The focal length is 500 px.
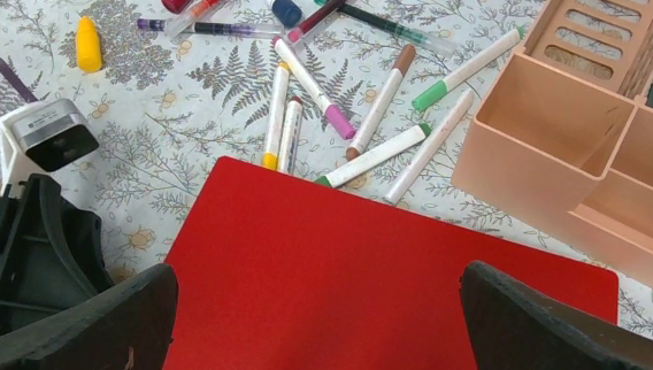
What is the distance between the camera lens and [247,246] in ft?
1.15

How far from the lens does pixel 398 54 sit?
452mm

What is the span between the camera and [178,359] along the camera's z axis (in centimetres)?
31.3

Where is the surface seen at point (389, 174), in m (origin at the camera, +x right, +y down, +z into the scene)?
(0.050, -0.008, 0.399)

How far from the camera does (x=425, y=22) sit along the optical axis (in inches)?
18.35

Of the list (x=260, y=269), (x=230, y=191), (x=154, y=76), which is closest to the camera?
(x=260, y=269)

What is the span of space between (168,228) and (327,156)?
0.455 feet

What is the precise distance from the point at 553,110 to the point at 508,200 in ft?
0.23

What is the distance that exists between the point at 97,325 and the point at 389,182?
0.32m

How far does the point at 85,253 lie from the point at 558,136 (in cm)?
35.1

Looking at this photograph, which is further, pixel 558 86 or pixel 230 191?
pixel 230 191

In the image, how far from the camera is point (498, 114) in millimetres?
379

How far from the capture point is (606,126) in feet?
1.10

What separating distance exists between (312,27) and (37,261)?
0.951 ft

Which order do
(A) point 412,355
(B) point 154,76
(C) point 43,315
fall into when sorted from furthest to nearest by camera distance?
(B) point 154,76 → (A) point 412,355 → (C) point 43,315

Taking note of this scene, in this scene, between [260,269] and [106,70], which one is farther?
[106,70]

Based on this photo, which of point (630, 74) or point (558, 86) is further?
point (630, 74)

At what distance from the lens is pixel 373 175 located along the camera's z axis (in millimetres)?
399

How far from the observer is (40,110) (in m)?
0.33

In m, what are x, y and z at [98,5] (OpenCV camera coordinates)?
(-0.229, -0.180, 0.502)

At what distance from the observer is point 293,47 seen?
1.519 feet

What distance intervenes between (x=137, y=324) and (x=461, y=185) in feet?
1.00

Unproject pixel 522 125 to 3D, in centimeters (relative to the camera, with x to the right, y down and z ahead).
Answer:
(14.7, -4.4, 37.7)
